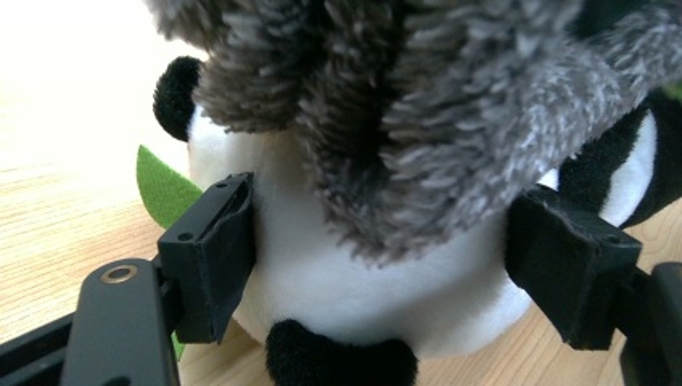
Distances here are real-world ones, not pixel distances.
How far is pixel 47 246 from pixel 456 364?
17.1cm

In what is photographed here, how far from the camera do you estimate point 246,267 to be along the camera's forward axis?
8.7 cm

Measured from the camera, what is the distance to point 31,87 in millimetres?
181

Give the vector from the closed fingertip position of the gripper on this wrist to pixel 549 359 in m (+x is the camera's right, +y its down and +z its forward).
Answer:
(0.088, 0.072, 0.050)

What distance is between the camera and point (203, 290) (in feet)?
0.228

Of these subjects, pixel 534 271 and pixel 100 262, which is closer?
pixel 534 271

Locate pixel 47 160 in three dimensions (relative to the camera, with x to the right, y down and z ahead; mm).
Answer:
(-132, -15, 157)

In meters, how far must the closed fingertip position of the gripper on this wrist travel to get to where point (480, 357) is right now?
0.093

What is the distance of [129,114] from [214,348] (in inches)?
5.34

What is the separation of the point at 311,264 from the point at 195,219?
1.18 inches

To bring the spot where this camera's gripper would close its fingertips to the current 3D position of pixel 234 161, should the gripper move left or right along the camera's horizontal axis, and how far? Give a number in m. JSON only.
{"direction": "left", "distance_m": 0.041}

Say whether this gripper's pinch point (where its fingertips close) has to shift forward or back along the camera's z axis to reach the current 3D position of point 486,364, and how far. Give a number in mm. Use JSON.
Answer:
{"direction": "forward", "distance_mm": 39}

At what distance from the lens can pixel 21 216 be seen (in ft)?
0.450

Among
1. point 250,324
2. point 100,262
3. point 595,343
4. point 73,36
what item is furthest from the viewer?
point 73,36

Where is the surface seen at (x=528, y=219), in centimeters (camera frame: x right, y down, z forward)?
(4.5, 0.6, 8.2)

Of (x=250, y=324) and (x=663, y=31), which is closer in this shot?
(x=663, y=31)

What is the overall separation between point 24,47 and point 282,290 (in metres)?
0.229

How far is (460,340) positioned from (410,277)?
25mm

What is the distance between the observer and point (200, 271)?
68 mm

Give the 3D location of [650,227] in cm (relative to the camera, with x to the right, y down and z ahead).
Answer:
(23.2, 2.6, 25.7)

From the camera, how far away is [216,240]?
71 mm

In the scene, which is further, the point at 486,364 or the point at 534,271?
the point at 486,364

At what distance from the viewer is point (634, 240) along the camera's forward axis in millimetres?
66

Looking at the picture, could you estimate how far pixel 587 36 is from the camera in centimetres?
7.6

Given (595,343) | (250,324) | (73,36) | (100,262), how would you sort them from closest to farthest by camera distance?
1. (595,343)
2. (250,324)
3. (100,262)
4. (73,36)

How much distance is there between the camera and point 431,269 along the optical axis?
0.274 ft
